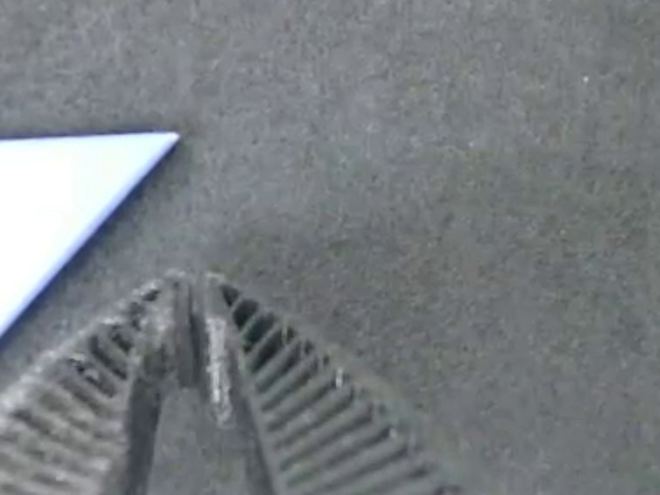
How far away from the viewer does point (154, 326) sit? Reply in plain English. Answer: 111 millimetres or so.
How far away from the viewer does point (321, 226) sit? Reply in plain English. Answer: 143 millimetres or so.
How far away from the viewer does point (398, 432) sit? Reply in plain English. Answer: 93 millimetres or so.
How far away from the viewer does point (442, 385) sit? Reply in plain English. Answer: 151 millimetres or so.
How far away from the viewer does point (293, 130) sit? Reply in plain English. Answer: 140 millimetres or so.
